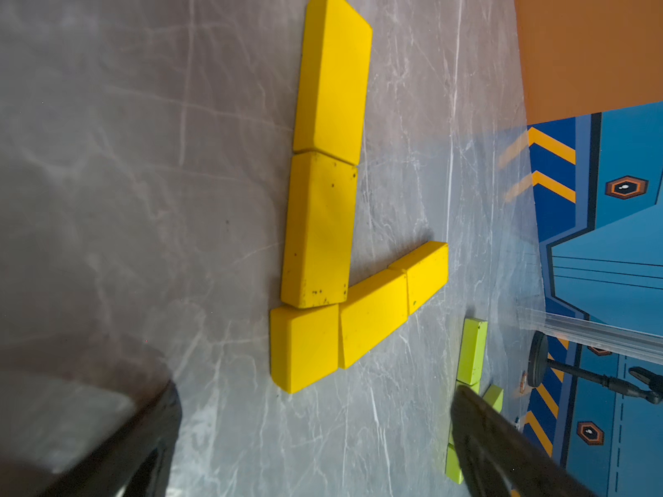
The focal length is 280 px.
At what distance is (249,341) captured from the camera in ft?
0.371

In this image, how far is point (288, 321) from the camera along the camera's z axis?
0.111 metres

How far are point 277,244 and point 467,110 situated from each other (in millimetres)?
228

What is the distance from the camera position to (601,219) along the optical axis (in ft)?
1.634

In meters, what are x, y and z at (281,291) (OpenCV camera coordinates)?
(-0.022, 0.018, 0.122)

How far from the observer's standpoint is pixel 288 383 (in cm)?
11.3

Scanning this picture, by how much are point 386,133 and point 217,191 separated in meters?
0.112

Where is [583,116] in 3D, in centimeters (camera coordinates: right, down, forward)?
(34.1, -16.8, 39.3)

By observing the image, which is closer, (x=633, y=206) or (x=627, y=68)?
(x=627, y=68)

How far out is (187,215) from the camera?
0.091 m

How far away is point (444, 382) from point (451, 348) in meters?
0.030

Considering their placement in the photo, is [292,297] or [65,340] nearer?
[65,340]

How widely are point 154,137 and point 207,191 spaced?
0.84 inches

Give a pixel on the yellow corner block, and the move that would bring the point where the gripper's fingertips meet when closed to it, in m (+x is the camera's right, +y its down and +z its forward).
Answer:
(303, 343), offset (-0.007, -0.012, 0.020)

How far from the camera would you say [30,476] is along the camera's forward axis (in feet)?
0.226

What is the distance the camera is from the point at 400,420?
0.215 m

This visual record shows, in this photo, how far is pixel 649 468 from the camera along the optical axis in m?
0.582

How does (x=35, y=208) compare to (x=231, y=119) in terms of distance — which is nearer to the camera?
(x=35, y=208)
